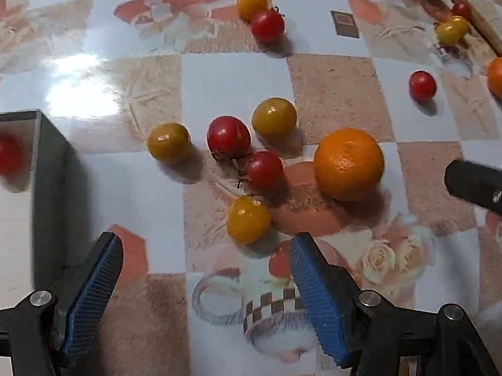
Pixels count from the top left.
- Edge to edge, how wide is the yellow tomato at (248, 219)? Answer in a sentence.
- To grasp the yellow tomato at (248, 219), the gripper must open about 2.2 cm.
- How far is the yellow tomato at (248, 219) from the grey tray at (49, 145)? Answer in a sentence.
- The distance separating the yellow tomato at (248, 219) and the grey tray is roughly 10.3 cm.
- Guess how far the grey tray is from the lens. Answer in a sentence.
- Seen from the camera, the grey tray lies at a depth of 13.9 cm.
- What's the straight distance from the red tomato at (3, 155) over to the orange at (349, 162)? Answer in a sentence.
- The estimated distance from the orange to the red tomato at (3, 155) is 17.8 cm.
